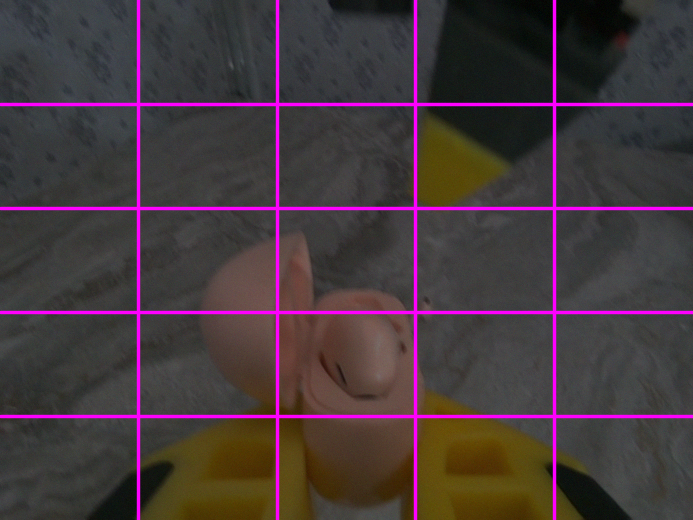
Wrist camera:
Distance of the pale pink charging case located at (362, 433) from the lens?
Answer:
6.1 cm
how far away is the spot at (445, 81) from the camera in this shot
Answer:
14.9 cm
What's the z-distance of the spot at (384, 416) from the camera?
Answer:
6.1 cm
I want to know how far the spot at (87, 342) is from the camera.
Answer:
30.8 cm
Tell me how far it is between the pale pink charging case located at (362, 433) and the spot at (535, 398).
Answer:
23.8 cm
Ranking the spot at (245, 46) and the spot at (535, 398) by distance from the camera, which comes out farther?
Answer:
The spot at (245, 46)
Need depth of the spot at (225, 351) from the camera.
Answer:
6.3 cm
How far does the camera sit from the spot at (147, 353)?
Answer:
29.9 cm
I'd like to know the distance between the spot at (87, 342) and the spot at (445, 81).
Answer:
30.4 cm
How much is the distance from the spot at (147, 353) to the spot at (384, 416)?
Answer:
28.4 cm
